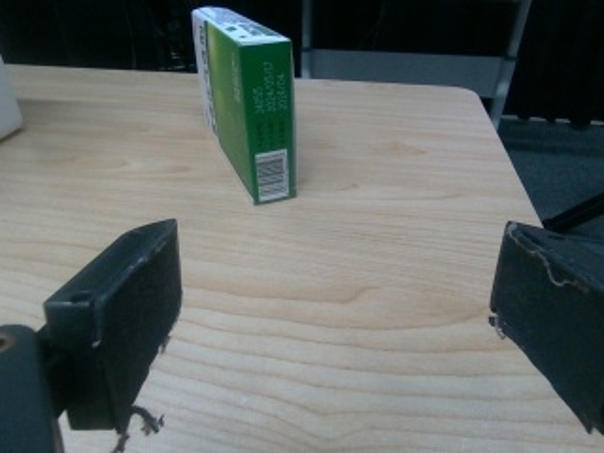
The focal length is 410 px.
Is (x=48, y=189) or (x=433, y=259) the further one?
(x=48, y=189)

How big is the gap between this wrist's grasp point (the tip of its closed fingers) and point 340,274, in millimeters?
88

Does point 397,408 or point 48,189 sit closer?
point 397,408

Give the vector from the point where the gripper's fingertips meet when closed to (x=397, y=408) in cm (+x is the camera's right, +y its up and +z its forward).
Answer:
(2.6, -5.6, 2.8)

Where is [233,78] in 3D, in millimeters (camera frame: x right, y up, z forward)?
(-37, 80, 219)

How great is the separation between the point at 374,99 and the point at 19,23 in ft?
4.617

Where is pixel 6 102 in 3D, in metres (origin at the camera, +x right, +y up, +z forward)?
(-0.239, 0.100, 0.325)

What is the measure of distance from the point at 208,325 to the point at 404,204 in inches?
5.51

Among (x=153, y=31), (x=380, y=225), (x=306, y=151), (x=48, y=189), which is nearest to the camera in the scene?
(x=380, y=225)

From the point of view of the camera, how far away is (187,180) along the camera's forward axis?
27.4cm

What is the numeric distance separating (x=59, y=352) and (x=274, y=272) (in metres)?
0.137

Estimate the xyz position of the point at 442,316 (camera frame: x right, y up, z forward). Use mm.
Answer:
(60, -38, 176)

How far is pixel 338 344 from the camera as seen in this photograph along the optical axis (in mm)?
163

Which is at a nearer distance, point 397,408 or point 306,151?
point 397,408

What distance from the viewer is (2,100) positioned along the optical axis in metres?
0.321

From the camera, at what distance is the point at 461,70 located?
1464 mm

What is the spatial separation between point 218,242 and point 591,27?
1.650 metres

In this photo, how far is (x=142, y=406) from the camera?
0.459 ft

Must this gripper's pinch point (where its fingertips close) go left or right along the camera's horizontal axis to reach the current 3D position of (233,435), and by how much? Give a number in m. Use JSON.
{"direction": "left", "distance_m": 0.029}

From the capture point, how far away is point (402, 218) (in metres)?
0.238

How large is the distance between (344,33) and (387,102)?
125.3 centimetres

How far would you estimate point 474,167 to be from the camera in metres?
0.294

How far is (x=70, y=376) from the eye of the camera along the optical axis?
0.065 metres

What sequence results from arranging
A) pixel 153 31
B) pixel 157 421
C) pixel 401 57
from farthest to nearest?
1. pixel 401 57
2. pixel 153 31
3. pixel 157 421

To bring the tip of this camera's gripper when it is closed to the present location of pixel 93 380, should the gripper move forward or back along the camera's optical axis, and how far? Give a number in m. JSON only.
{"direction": "back", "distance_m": 0.047}

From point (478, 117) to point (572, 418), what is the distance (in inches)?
11.67

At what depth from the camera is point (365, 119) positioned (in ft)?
1.211
